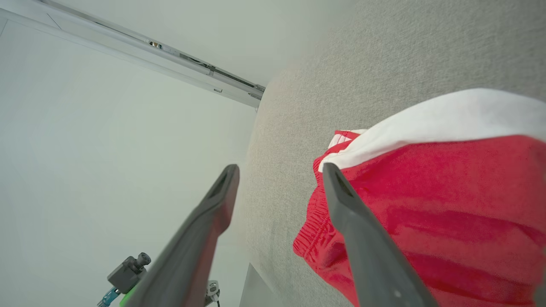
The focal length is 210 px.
lens-to-spot at (358, 118) distance	24 cm.
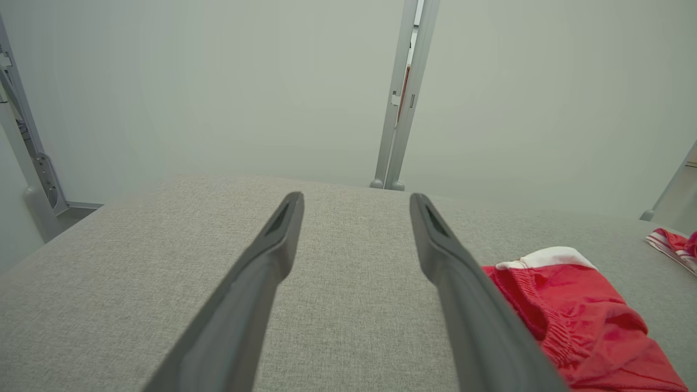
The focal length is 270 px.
lens-to-spot at (77, 246) distance	29 cm.
